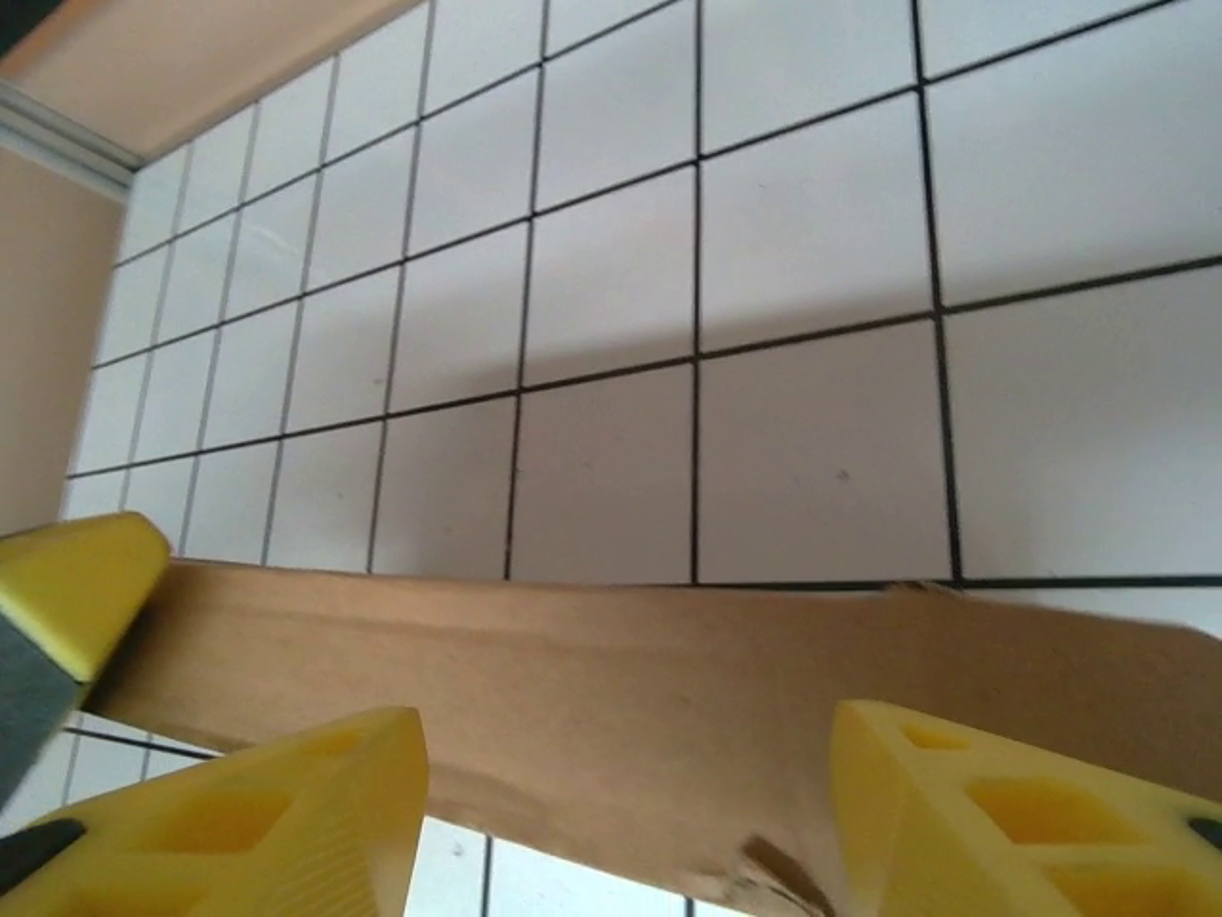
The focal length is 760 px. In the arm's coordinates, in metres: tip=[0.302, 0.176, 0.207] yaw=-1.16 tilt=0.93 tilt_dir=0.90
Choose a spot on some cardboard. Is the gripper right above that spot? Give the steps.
Cardboard: at (638, 734)
Spot straight below the gripper: (749, 737)
Offset right in the image ≈ -0.021 m
Offset up in the image ≈ 0.000 m
Image right, in the arm's axes = (cos(yaw), sin(yaw)) = (cos(-1.16), sin(-1.16)) = (0.399, -0.917)
Image up, in the arm's axes = (-sin(yaw), cos(yaw)) = (0.917, 0.399)
Move = offset right × image right + offset up × image up = -0.021 × (0.399, -0.917) + 0.000 × (0.917, 0.399) = (-0.008, 0.019) m
New position = tip + move = (0.302, 0.176) + (-0.008, 0.019) = (0.294, 0.195) m
Length of the move = √((-0.008)² + 0.019²) = 0.021 m
Lined up (within 0.02 m)? 0.021 ≥ 0.02, so no
